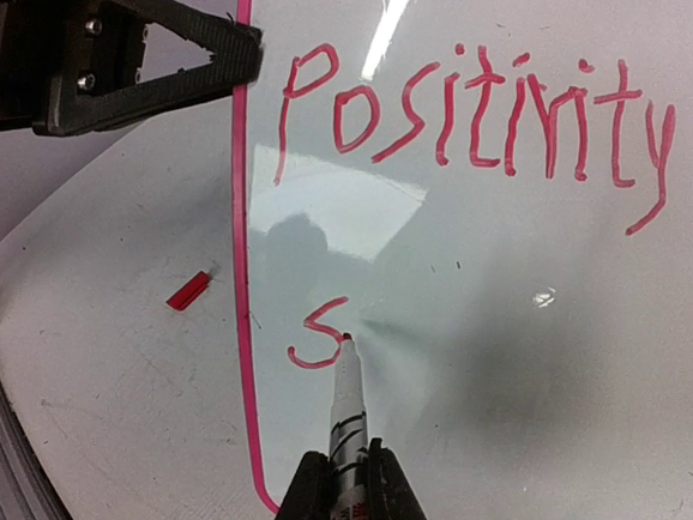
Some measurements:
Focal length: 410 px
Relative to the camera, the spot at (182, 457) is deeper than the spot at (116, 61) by 4.2 inches.
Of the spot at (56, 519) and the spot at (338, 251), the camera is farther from the spot at (56, 519).
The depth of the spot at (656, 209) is 4.4 inches.
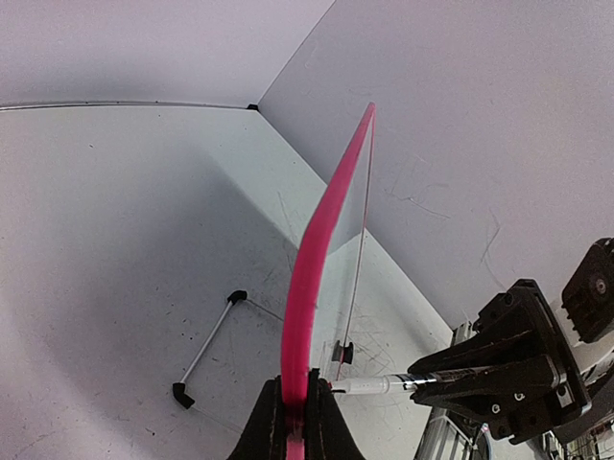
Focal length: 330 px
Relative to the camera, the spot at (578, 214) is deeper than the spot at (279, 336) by 4.6 inches.
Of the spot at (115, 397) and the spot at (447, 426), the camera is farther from the spot at (447, 426).
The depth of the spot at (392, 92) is 25.5 inches.
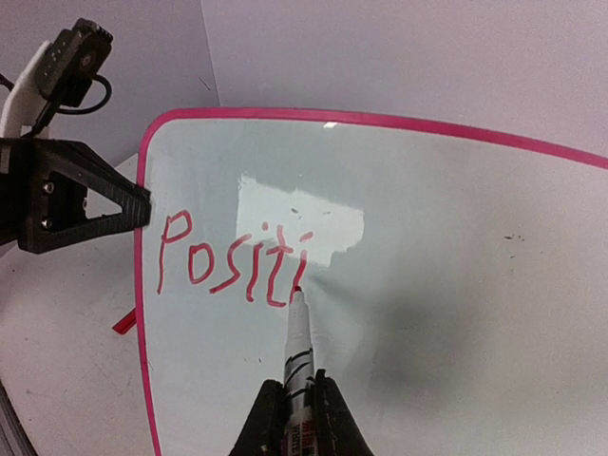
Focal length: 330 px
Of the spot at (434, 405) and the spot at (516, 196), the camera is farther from the spot at (434, 405).
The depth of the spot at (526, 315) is 5.0 inches.
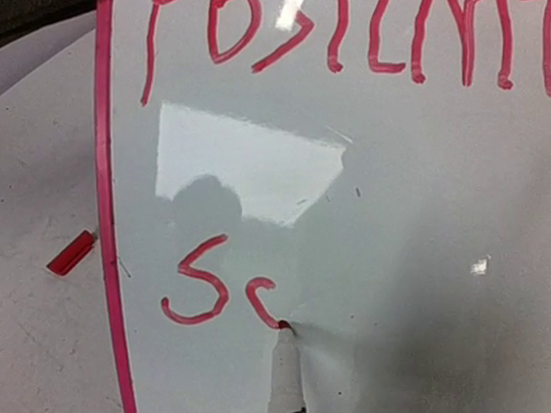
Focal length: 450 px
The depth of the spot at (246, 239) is 5.2 inches.
